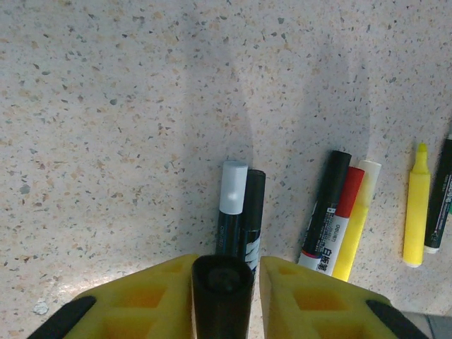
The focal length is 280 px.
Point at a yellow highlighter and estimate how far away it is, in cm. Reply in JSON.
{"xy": [419, 174], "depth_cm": 23.8}
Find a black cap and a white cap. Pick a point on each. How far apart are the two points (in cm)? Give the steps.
Black cap: pixel (255, 191), depth ≈ 17.5 cm
White cap: pixel (234, 171), depth ≈ 16.5 cm
Offset in the image plane ≈ 1.8 cm
Depth offset = 17.5 − 16.5 = 1.0 cm
Total distance = √(offset in the image plane² + depth offset²) = √(1.8² + 1.0²) = 2.1 cm
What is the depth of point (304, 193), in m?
0.21
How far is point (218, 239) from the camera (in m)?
0.18
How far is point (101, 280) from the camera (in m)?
0.17
